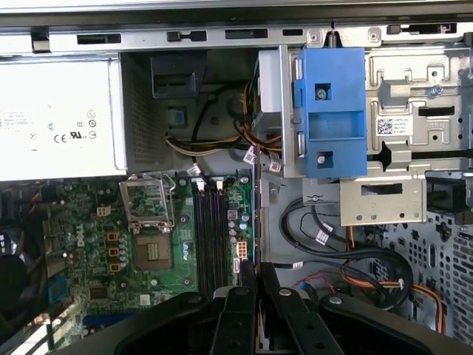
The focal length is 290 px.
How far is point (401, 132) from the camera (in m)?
0.195
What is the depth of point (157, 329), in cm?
8.9
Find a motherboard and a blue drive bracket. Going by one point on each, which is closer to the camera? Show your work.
Motherboard: at (128, 265), depth ≈ 34.2 cm
Blue drive bracket: at (330, 92), depth ≈ 18.5 cm
Compare the depths: 18.5 < 34.2
Closer to the camera: blue drive bracket
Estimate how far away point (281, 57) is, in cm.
18.7
